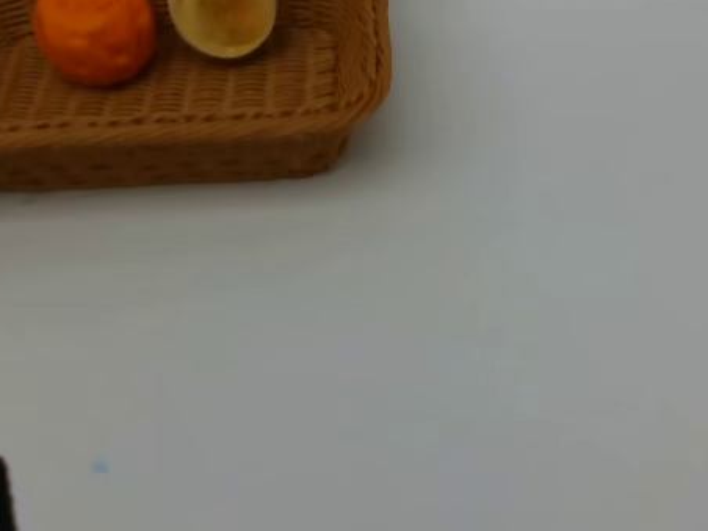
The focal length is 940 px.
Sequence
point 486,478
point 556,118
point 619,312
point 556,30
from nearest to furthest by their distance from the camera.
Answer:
point 486,478, point 619,312, point 556,118, point 556,30

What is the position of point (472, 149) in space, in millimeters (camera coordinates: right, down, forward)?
(69, -67, 548)

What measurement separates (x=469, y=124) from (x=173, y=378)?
0.782 feet

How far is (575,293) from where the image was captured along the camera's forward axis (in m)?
0.467

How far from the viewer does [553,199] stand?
515mm

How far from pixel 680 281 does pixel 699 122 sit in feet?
0.425

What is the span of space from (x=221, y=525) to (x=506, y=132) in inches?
11.35

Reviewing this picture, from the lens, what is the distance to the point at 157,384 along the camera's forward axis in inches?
17.42

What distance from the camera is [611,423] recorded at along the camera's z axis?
414 mm

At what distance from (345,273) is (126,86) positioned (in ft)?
0.673

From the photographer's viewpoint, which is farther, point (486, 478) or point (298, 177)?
point (298, 177)

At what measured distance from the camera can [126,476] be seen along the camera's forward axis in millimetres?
409

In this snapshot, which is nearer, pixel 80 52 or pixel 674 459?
pixel 674 459

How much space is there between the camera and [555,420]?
41.7 cm

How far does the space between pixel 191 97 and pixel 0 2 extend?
0.490 ft

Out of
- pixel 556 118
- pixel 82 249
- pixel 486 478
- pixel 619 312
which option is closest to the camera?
pixel 486 478

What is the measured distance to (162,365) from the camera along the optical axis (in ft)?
1.478

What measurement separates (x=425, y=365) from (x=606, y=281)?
0.104 metres

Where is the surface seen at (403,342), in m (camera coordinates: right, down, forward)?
(0.024, 0.037, 0.452)

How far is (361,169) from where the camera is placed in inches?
21.32

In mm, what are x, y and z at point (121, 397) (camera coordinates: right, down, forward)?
(-108, 61, 439)

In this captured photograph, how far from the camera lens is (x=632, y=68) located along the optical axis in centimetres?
59.3

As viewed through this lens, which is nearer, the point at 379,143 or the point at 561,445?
the point at 561,445
